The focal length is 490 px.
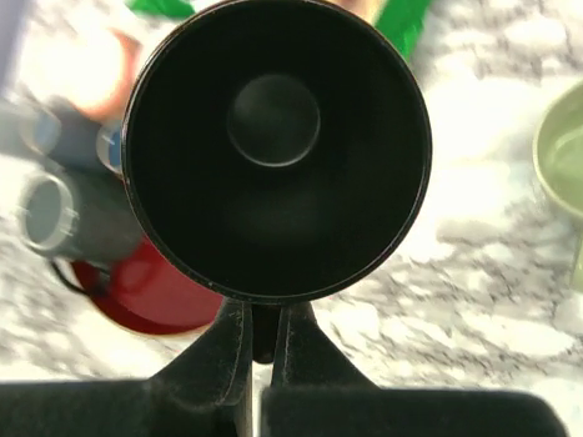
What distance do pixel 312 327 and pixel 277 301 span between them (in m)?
0.012

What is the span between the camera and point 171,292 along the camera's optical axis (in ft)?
1.605

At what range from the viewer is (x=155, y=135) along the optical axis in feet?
0.381

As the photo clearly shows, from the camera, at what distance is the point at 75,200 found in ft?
1.445

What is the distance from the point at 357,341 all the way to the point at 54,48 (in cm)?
51.5

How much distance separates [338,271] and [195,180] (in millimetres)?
47

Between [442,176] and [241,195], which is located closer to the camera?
[241,195]

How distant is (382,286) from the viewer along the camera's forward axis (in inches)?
15.87

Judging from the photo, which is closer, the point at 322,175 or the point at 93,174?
the point at 322,175

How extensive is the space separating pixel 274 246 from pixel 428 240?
0.925 feet

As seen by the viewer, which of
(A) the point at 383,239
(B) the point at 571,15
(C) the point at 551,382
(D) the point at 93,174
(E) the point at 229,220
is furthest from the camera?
(D) the point at 93,174

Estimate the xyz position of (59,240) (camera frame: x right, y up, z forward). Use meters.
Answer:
(-0.210, -0.020, 0.440)

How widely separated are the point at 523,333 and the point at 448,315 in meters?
0.054

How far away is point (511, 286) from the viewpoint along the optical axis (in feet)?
1.187

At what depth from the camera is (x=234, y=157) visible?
15.0 cm

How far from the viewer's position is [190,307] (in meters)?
0.476

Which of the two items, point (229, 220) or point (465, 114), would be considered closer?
point (229, 220)

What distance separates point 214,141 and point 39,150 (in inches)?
15.38

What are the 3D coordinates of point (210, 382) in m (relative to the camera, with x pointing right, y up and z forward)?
(-0.013, -0.026, 0.077)

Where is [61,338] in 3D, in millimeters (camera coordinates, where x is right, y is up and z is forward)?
(-262, -137, 552)

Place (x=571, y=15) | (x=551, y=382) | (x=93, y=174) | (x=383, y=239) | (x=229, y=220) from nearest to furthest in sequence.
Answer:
1. (x=383, y=239)
2. (x=229, y=220)
3. (x=551, y=382)
4. (x=571, y=15)
5. (x=93, y=174)

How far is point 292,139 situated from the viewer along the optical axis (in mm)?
153

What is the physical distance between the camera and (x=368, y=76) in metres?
0.119
